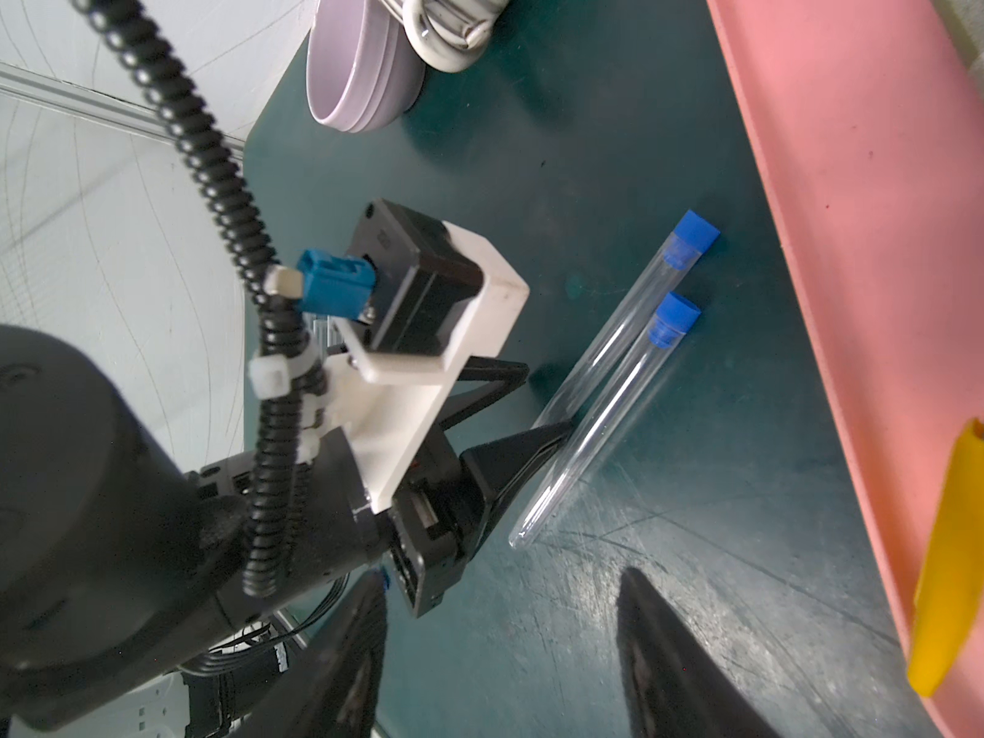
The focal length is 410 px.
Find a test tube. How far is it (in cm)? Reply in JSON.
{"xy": [674, 318], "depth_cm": 17.9}
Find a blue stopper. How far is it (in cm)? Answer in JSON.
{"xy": [695, 234], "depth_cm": 17.6}
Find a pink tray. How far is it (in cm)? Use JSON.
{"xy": [904, 208], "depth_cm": 13.3}
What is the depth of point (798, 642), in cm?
15.3
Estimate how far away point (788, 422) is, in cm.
15.7
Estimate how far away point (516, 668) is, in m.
0.253
